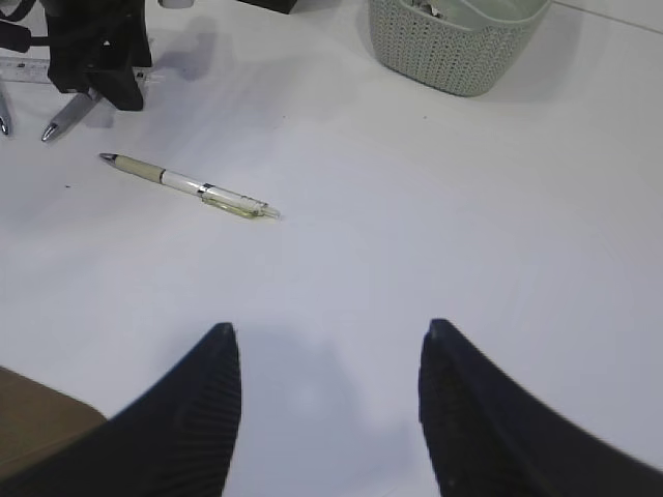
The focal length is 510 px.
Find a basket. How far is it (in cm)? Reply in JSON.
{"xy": [454, 46], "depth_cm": 43.1}
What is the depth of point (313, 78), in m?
0.481
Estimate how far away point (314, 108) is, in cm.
46.0
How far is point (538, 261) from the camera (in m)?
0.389
